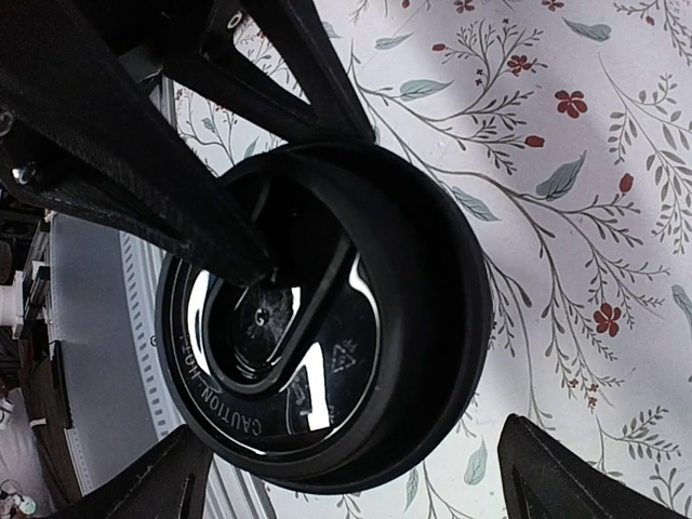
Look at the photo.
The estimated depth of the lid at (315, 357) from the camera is 2.6 in.
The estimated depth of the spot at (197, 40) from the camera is 3.6 in.
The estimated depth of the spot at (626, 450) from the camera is 4.7 in.
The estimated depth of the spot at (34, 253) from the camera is 25.0 in.
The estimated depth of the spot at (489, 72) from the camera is 6.8 in.
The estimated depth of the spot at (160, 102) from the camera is 14.4 in.
